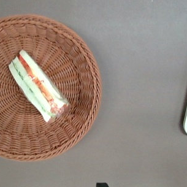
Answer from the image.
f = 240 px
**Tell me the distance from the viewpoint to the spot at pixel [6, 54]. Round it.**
46 cm

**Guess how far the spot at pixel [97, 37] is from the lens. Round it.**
51 cm

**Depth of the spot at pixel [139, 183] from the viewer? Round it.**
61 cm

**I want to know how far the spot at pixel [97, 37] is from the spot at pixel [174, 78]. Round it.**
20 cm

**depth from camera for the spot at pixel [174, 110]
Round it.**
59 cm

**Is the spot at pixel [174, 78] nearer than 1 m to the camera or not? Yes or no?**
Yes

